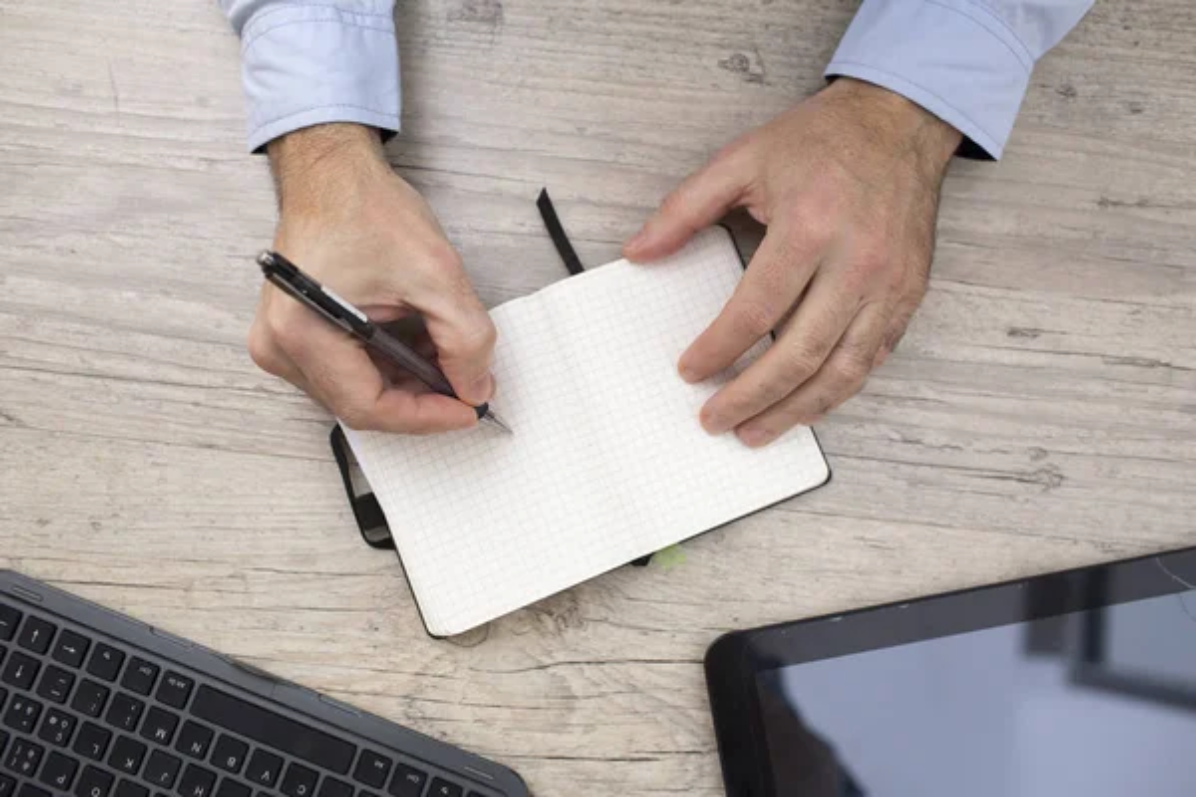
So how far away from us is the keyboard key @ column 274, row 730 in this picture? [inches] 30.9 inches
How far is the black pen from where the picture was taken? [inches] 28.9 inches
Please work out how wide the black pen is. [inches] 0.4 inches
